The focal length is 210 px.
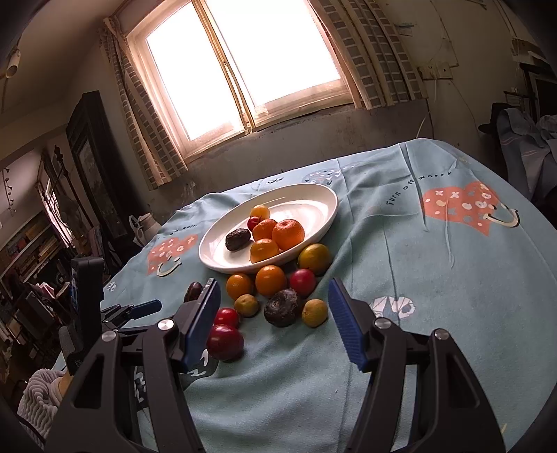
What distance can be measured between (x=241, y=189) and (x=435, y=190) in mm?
567

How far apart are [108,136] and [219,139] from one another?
41.21 inches

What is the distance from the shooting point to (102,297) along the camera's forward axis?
14.6 centimetres

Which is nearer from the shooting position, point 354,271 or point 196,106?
point 354,271

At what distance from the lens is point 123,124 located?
1.179 meters

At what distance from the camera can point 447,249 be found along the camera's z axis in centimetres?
17.4

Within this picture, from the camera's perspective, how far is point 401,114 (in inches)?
31.62

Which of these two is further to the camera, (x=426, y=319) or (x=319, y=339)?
(x=319, y=339)

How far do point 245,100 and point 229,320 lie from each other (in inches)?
41.43

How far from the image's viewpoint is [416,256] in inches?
7.62

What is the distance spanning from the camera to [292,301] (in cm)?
20.8

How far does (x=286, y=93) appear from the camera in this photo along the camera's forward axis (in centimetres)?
93.7

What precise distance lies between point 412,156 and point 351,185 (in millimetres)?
190

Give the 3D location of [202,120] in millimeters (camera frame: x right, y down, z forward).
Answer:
(-461, -677, 1167)

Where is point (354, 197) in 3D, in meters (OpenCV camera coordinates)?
(0.135, -0.053, 0.350)

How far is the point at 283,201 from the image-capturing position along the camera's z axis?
0.456 m

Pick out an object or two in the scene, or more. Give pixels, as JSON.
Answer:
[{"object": "lone dark fruit", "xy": [191, 290]}]

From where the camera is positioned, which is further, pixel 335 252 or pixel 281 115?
pixel 281 115
